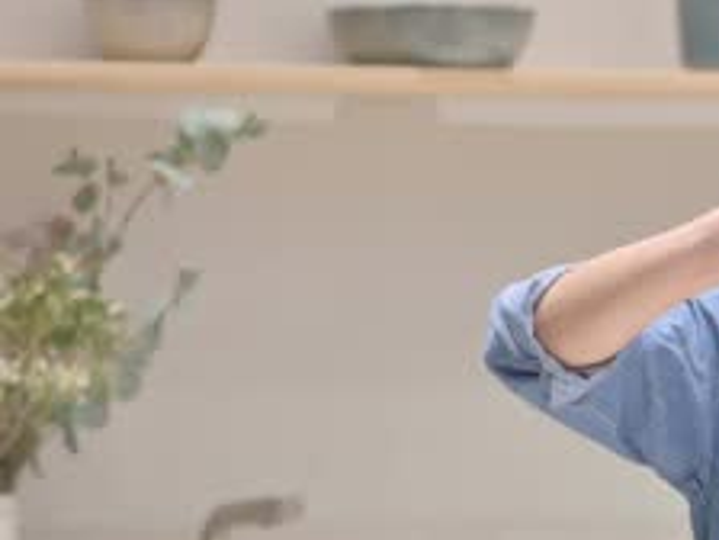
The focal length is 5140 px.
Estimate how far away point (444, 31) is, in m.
5.91
